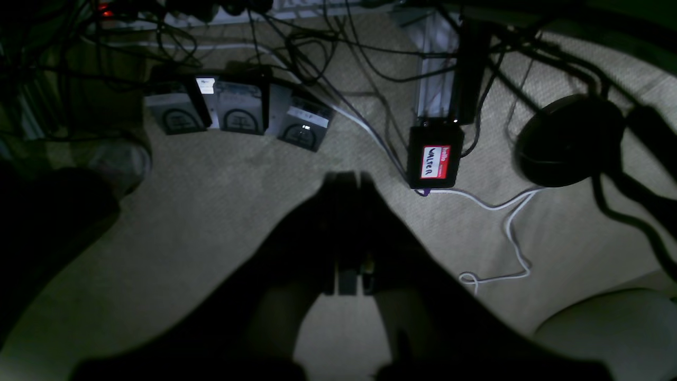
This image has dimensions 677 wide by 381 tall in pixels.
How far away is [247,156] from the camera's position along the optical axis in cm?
48.4

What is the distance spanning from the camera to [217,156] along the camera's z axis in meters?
0.485

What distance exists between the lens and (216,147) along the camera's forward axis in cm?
47.6
